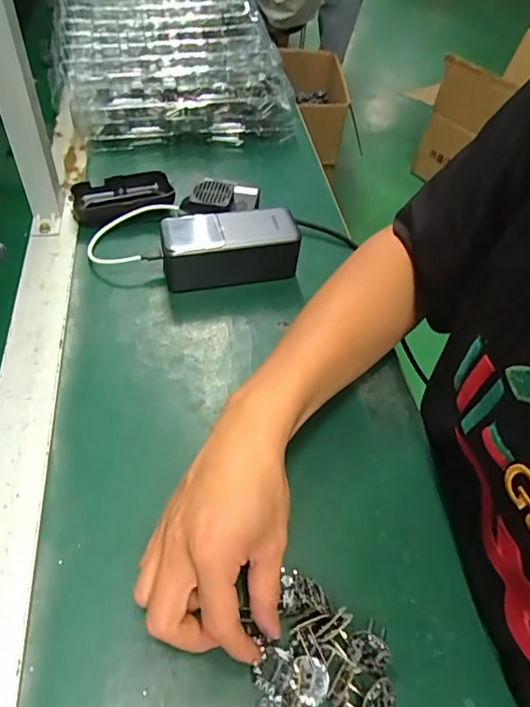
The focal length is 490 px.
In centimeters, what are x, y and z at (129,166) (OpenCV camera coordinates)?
(-17.6, -24.2, 62.5)

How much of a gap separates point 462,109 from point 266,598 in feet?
6.128

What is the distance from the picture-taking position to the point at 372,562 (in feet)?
1.110

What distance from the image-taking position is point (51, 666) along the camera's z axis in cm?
27.6

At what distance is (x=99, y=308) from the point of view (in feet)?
1.489

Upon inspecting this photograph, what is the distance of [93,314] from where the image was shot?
44.7 cm

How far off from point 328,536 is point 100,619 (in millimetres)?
160

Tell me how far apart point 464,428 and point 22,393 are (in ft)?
1.082

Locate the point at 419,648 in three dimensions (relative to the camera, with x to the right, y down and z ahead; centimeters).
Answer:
(9.5, 18.2, 31.0)

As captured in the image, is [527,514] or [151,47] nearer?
[527,514]

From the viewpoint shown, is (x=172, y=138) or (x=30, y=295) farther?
(x=172, y=138)

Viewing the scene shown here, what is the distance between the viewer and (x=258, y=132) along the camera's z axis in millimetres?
643

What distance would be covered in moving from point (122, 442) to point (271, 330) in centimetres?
17.0

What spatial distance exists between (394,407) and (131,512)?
22.5cm

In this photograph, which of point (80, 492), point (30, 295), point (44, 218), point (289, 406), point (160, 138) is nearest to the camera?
point (289, 406)

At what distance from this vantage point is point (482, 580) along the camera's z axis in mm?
322

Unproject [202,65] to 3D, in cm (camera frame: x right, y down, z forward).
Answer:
(-8.0, -36.3, 61.7)

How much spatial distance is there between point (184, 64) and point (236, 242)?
0.314m

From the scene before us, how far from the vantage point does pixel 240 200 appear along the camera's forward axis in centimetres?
52.4

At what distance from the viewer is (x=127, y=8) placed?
70.2 cm

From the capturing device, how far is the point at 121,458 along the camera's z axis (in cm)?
36.3

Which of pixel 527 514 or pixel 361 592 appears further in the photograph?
pixel 361 592

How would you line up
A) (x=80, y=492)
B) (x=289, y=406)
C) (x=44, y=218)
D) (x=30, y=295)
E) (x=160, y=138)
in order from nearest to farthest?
(x=289, y=406) → (x=80, y=492) → (x=30, y=295) → (x=44, y=218) → (x=160, y=138)
